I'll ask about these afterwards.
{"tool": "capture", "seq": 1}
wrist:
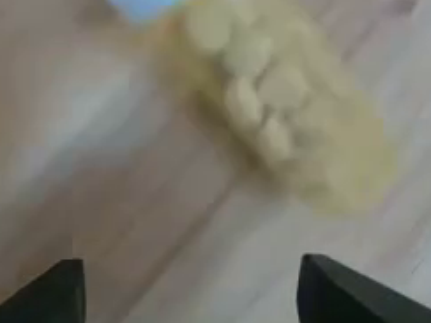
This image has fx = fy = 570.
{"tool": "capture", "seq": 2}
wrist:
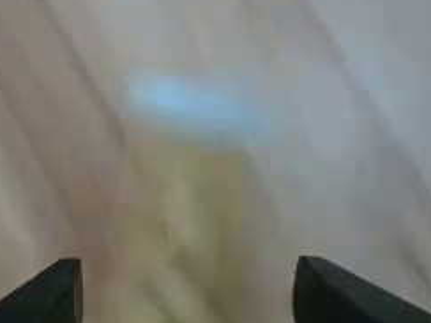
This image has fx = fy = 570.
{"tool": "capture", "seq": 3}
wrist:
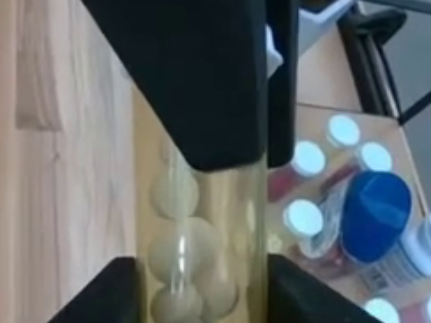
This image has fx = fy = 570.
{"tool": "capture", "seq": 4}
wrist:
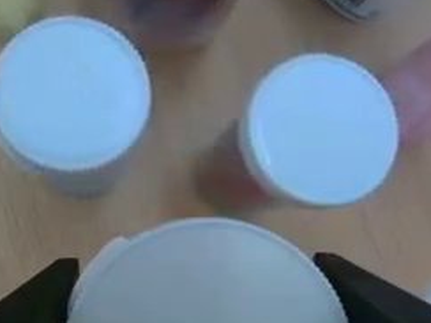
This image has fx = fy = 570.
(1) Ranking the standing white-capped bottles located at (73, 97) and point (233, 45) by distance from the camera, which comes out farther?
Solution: Point (233, 45).
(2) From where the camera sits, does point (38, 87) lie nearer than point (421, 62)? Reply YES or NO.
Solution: YES.
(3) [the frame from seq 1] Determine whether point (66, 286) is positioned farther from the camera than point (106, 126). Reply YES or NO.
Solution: NO.
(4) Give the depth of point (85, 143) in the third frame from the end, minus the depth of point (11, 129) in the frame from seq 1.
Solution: 0.037 m.
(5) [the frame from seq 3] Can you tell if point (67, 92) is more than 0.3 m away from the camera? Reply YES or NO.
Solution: YES.
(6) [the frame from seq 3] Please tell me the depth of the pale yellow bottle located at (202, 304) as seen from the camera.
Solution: 0.093 m.
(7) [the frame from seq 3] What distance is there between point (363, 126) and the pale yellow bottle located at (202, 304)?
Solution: 0.490 m.
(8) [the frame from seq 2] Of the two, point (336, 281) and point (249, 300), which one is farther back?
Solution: Point (249, 300).
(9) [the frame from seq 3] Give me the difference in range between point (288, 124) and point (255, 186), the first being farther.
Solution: 0.020 m.
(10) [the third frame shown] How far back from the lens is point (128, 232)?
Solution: 0.462 m.
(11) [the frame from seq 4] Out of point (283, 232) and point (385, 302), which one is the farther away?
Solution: Point (283, 232).
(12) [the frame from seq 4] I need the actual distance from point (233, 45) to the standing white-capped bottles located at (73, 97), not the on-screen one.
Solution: 0.081 m.
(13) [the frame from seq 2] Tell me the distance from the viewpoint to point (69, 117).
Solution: 0.139 m.
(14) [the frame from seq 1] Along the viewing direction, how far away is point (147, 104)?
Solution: 0.115 m.
